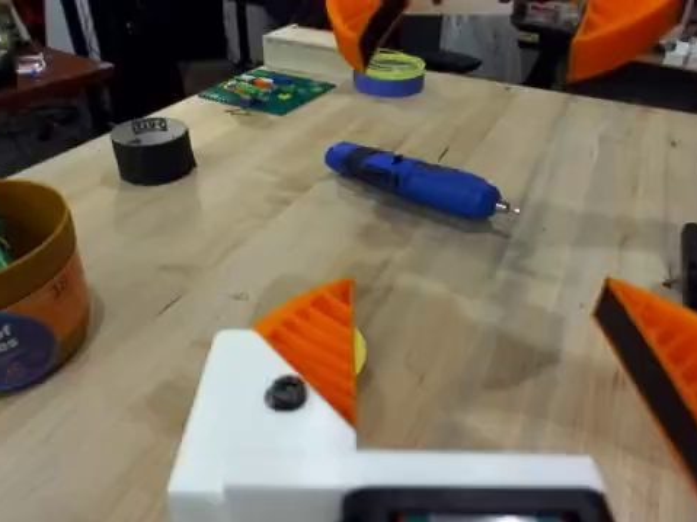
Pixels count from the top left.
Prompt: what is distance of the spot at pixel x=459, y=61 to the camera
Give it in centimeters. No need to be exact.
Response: 131 centimeters

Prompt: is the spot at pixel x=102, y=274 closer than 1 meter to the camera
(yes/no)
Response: Yes

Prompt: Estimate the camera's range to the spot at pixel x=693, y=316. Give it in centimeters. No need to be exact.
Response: 17 centimeters

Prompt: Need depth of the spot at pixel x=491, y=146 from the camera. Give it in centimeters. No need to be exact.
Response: 71 centimeters

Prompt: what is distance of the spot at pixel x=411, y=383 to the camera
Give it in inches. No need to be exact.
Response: 15 inches

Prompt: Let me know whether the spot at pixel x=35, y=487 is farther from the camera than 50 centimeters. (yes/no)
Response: No

